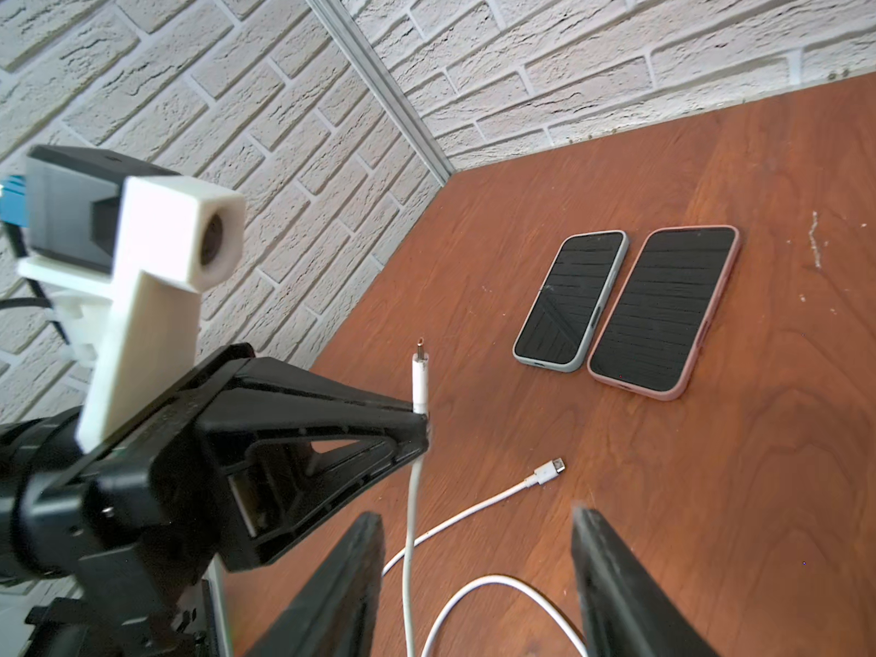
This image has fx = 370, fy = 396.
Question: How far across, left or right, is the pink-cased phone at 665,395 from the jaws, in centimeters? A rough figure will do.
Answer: right 13 centimeters

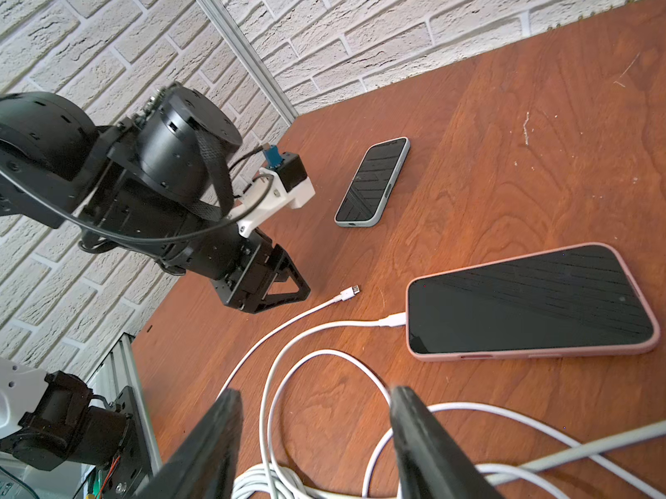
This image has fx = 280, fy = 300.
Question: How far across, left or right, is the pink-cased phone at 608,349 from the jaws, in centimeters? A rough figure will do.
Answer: right 18 centimeters

